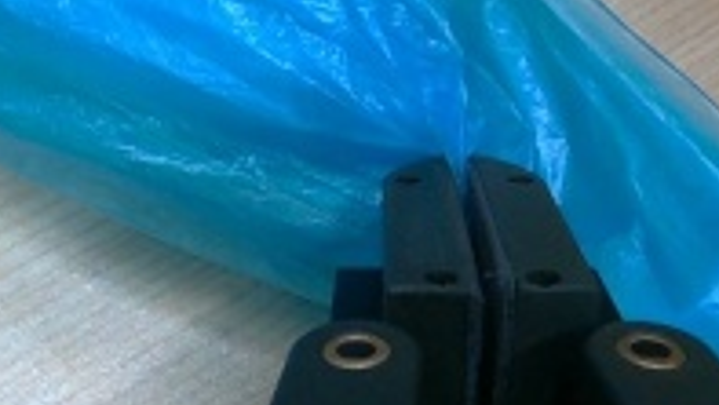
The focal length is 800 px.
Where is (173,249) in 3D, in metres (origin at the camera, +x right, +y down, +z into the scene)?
(-0.030, 0.008, 0.128)

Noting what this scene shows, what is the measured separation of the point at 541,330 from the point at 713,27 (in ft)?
0.350

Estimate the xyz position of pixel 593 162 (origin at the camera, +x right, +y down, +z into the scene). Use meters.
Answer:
(0.036, -0.006, 0.121)

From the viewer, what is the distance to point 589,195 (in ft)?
0.394

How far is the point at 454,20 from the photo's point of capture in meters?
0.126

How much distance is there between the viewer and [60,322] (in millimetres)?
126

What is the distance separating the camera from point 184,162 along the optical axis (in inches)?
4.38

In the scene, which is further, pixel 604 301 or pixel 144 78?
pixel 144 78

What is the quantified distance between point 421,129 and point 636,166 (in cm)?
3.3

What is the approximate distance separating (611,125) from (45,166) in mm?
84

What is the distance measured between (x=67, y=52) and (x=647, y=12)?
4.38 inches

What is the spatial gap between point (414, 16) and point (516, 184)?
0.036 m

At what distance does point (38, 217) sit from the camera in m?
0.134

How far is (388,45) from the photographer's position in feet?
0.404

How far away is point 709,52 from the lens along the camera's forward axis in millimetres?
155

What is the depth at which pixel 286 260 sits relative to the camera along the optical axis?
0.110 m

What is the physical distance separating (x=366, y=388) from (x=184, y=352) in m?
0.064

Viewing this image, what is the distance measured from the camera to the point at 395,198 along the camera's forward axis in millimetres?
99

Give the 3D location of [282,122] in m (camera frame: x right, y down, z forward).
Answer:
(-0.011, -0.012, 0.116)

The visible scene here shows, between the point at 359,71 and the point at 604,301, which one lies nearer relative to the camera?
the point at 604,301
